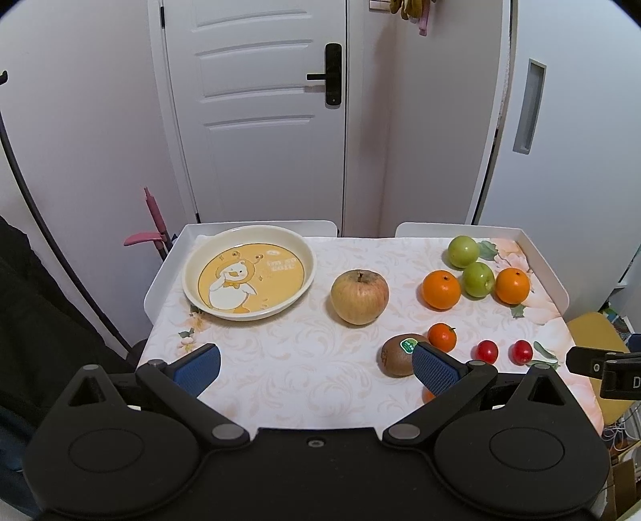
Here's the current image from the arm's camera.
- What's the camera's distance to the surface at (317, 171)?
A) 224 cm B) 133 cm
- B
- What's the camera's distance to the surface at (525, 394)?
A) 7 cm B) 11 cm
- A
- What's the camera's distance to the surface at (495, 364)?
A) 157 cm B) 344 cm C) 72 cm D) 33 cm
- D
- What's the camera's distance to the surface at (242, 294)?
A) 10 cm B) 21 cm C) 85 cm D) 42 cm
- D
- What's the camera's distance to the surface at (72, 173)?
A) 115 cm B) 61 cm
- B
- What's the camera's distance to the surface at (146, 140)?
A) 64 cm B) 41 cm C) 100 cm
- C
